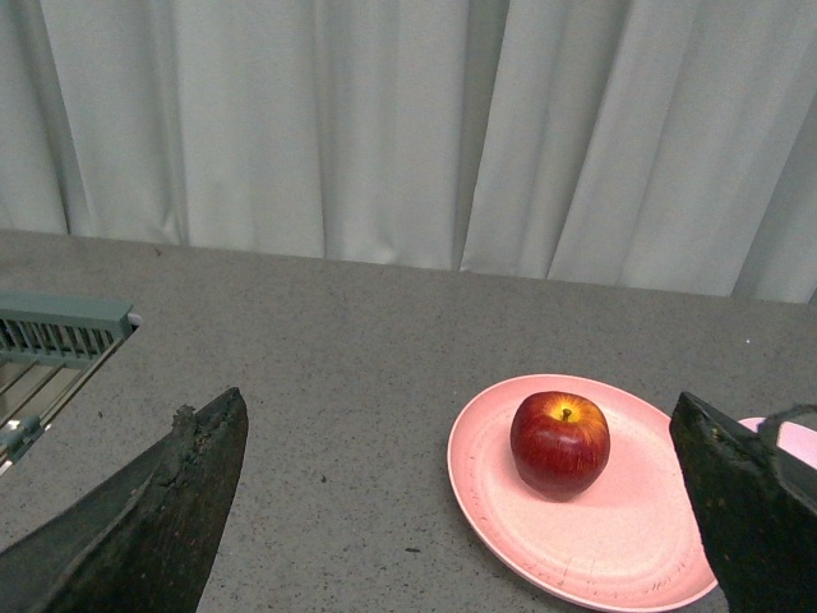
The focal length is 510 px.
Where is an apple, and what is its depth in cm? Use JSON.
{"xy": [559, 433], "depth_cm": 38.3}
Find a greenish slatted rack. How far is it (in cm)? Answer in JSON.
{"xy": [58, 339], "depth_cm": 60.8}
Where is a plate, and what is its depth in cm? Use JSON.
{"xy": [619, 548], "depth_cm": 38.3}
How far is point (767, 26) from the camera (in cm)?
55.6
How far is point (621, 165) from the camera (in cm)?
63.8
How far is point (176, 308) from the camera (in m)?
0.63
